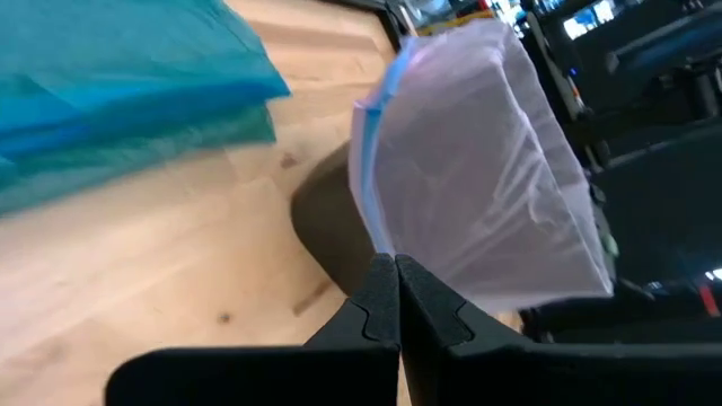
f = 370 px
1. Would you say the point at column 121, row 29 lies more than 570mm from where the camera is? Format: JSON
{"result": false}
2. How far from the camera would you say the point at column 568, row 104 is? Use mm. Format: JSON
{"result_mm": 1014}
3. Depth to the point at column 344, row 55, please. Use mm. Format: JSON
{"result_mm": 556}
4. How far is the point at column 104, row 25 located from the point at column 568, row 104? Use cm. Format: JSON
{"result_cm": 108.1}
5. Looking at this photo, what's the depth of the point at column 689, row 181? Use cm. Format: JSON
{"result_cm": 203.9}
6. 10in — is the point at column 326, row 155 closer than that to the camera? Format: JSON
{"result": false}
